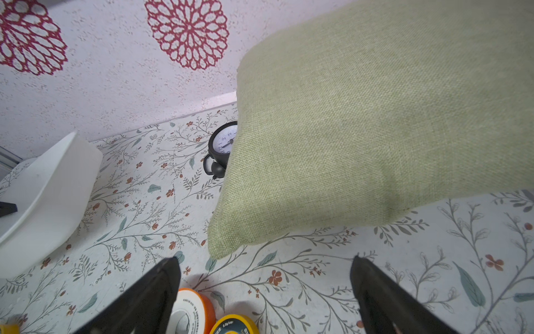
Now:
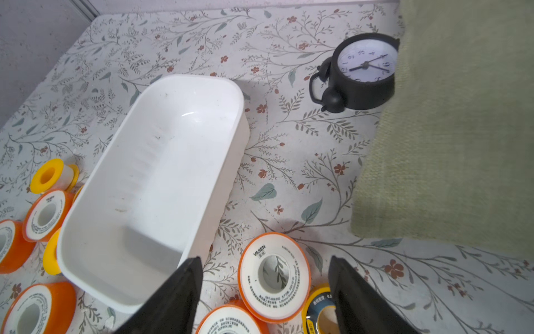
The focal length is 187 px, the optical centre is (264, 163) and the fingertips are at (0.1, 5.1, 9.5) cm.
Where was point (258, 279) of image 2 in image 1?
out of view
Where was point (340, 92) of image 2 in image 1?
[220, 163]
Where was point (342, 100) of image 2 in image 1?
[223, 168]
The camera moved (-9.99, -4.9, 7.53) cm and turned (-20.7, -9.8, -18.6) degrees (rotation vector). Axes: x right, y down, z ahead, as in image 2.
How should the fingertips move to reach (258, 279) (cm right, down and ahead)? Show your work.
Same point in image 1: out of view, so can't triangulate
Depth: about 18.9 cm
Right of the camera: about -0.6 cm
Down from the camera: about 10.9 cm
From the fingertips = (right, down, depth) - fingertips = (-0.6, 10.9, 18.9) - (0.1, 5.1, 9.5) = (-0.7, 5.8, 9.4) cm
Would closing now pinch that exact spot? no
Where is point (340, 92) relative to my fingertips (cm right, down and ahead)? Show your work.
Same point in image 1: (220, 163)
Lens distortion: small
Corrected for the turn = (220, 163) rotated by (20.7, 9.8, 18.6) degrees = (264, 84)
Disparity in x = 264 - 340 = -76 px
Pixels from centre = 264 - 264 = 0 px
Depth = (focal length * move right - pixels from centre * move ahead) / disparity = (187 * (-9.99) - 0 * 7.53) / (-76) = (-1868.13 - 0) / (-76) = -1868.13 / (-76) = 24.6 cm
Right of the camera: about 10.0 cm
Down from the camera: about -8.7 cm
From the fingertips = (right, down, depth) - fingertips = (10.0, -8.7, 24.6) - (0.1, 5.1, 9.5) = (9.9, -13.8, 15.1) cm
Would closing now pinch that exact spot? no
